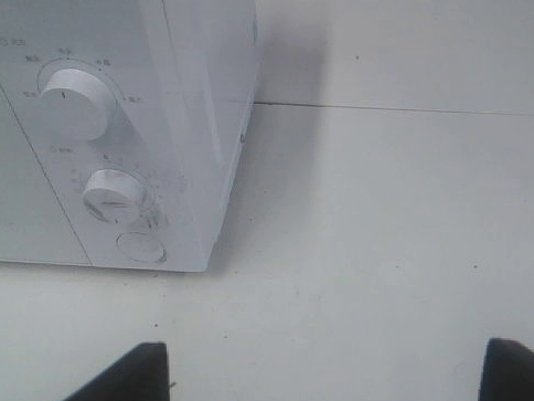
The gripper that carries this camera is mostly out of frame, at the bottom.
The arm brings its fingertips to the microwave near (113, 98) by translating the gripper 0.116 metres left, 0.033 metres up and 0.223 metres forward.
